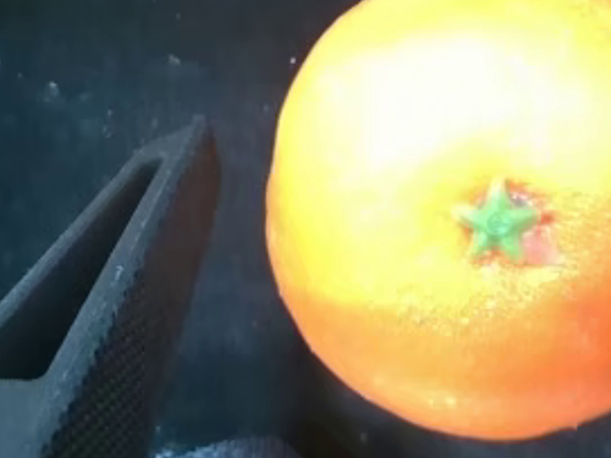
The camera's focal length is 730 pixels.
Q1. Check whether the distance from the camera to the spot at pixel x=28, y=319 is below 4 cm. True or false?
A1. false

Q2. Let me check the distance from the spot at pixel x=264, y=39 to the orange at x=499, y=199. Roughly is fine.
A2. 7 cm

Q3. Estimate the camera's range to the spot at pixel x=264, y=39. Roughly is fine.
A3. 15 cm

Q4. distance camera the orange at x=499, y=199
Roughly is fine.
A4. 9 cm

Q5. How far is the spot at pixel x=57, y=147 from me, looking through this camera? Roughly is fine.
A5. 16 cm

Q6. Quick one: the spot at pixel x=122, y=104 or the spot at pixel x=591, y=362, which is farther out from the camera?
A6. the spot at pixel x=122, y=104

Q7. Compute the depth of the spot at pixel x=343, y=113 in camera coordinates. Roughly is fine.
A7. 10 cm

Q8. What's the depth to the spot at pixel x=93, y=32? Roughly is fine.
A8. 15 cm

